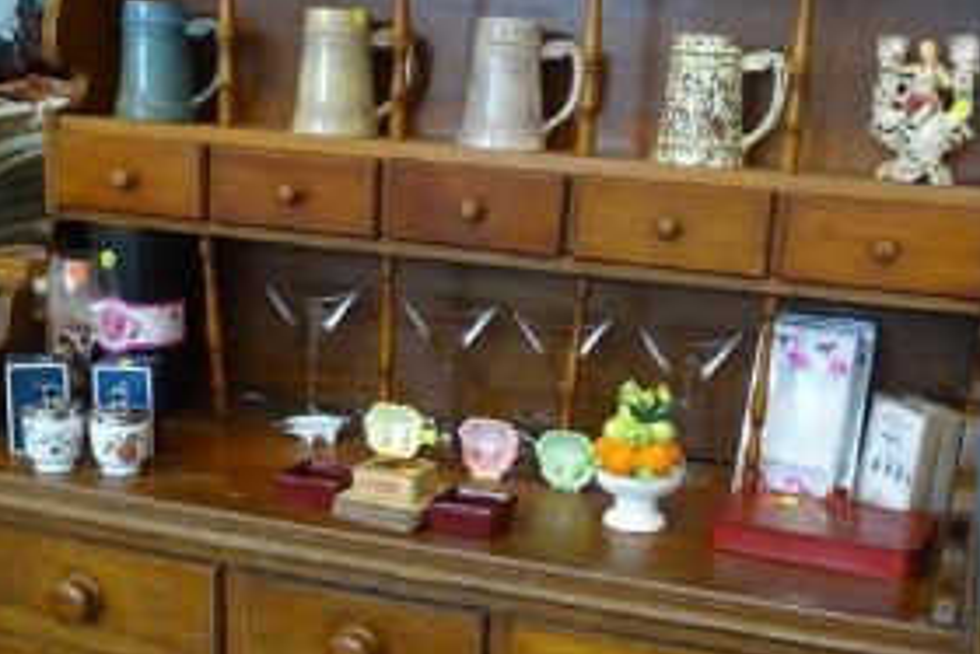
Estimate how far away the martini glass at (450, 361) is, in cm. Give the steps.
Opposite edges: (451, 297), (451, 424)
Real span ≈ 17.1 cm
Span in pixels = 424 − 297 = 127 px
Focal length ≈ 1360 px
Distance from the camera = focal length × real span / span in pixels = 1360 × 17.1 / 127 = 183.1 cm
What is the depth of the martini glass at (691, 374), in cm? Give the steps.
Opposite edges: (639, 343), (746, 343)
Real span ≈ 13.7 cm
Span in pixels = 746 − 639 = 107 px
Distance from the camera = focal length × real span / span in pixels = 1360 × 13.7 / 107 = 174.1 cm
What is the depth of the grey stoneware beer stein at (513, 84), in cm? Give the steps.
Opposite edges: (518, 17), (518, 152)
Real span ≈ 16.2 cm
Span in pixels = 152 − 17 = 135 px
Distance from the camera = focal length × real span / span in pixels = 1360 × 16.2 / 135 = 163.2 cm
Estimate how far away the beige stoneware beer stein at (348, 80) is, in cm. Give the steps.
Opposite edges: (345, 7), (345, 139)
Real span ≈ 16.3 cm
Span in pixels = 139 − 7 = 132 px
Distance from the camera = focal length × real span / span in pixels = 1360 × 16.3 / 132 = 167.9 cm
